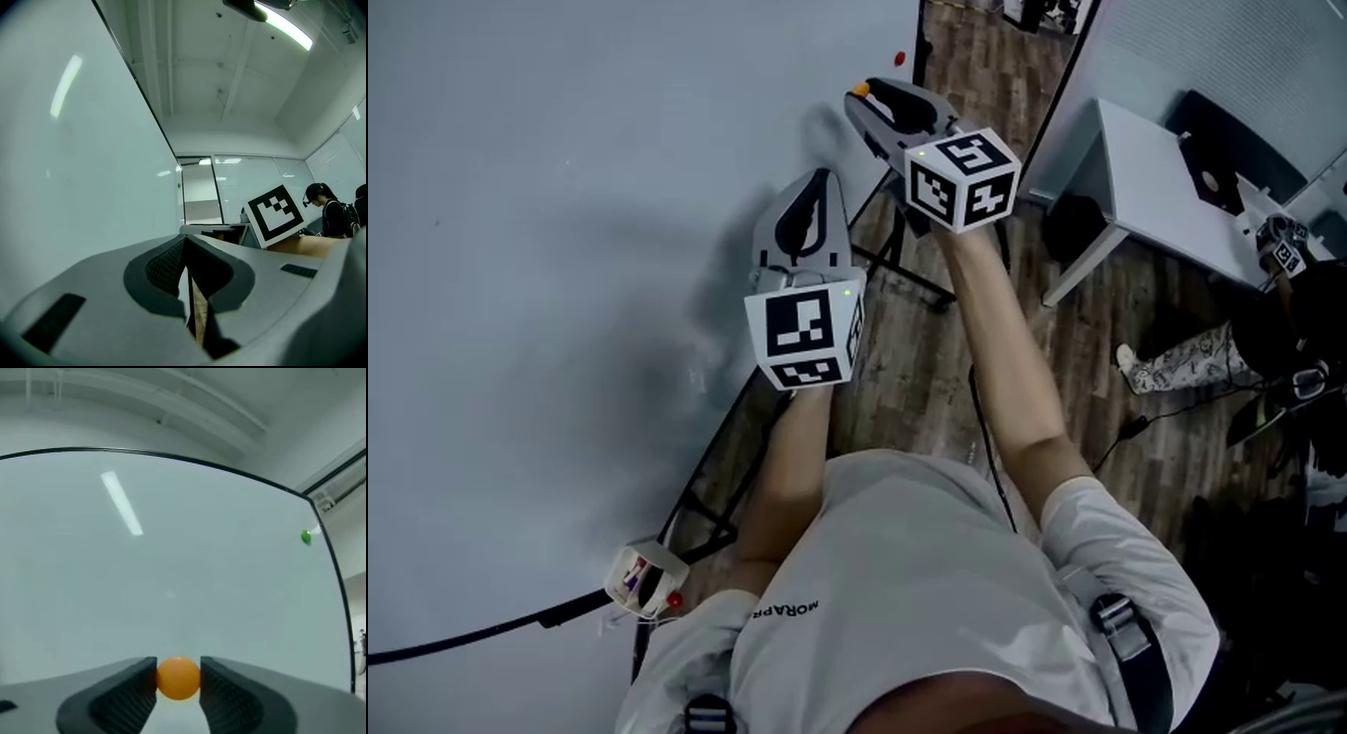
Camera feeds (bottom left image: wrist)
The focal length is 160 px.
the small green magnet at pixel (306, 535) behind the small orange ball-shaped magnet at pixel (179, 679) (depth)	23.5 centimetres
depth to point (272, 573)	25.7 centimetres
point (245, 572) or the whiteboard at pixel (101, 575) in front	the whiteboard at pixel (101, 575)
